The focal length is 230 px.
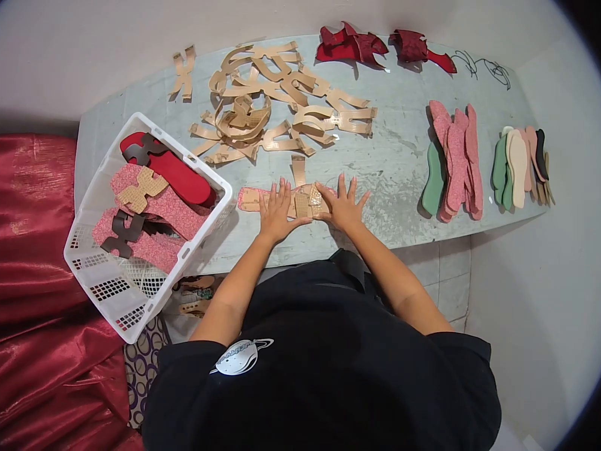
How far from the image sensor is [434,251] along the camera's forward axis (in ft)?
4.35

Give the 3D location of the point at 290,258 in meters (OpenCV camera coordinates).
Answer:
(-0.024, 0.080, 0.568)

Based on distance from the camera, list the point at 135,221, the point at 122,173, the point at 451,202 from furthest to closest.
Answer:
1. the point at 451,202
2. the point at 135,221
3. the point at 122,173

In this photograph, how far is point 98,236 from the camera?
0.35 meters

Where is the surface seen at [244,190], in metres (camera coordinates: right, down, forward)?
(-0.138, -0.089, 0.563)

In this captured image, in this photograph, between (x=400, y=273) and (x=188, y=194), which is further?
(x=188, y=194)

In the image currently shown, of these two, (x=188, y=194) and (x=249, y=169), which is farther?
(x=249, y=169)

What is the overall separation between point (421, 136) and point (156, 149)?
2.242 ft

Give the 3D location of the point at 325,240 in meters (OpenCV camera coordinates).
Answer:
(0.062, 0.038, 0.570)

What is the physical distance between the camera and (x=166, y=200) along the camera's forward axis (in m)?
0.42

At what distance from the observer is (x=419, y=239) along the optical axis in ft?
1.89

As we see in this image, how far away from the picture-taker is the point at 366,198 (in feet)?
1.79

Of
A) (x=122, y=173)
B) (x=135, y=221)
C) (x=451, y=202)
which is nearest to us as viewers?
(x=122, y=173)

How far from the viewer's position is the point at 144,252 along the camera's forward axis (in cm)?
43.7

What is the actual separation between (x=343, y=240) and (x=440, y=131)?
418mm

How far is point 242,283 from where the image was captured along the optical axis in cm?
38.7

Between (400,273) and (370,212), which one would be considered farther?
(370,212)

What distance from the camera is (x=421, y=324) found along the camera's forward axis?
253 mm

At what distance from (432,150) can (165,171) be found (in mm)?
684

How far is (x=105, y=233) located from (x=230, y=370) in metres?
0.41

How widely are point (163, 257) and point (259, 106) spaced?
1.509 ft

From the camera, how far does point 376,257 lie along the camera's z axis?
15.57 inches

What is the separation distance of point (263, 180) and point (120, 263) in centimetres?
52.2
